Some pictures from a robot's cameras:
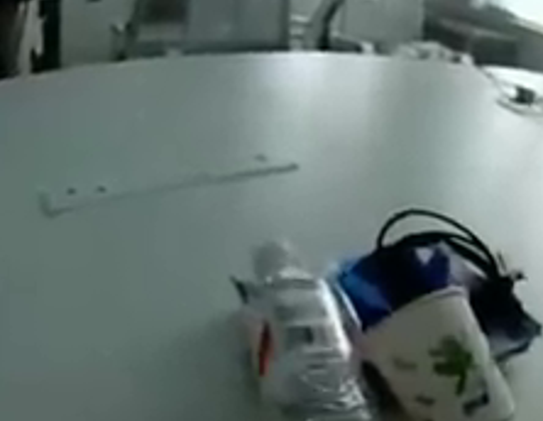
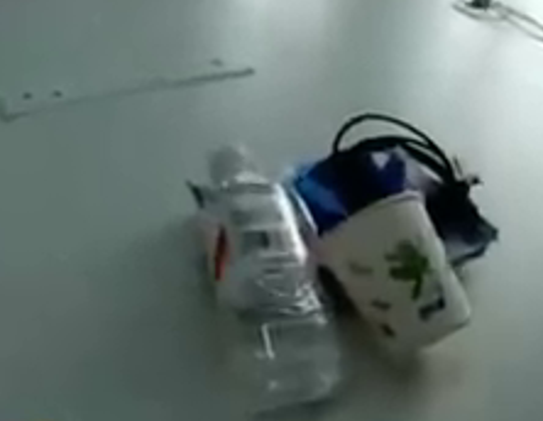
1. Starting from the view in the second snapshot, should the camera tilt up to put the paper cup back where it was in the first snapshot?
Yes
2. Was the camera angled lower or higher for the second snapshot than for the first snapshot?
Lower
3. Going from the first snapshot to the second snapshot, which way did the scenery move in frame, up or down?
Up
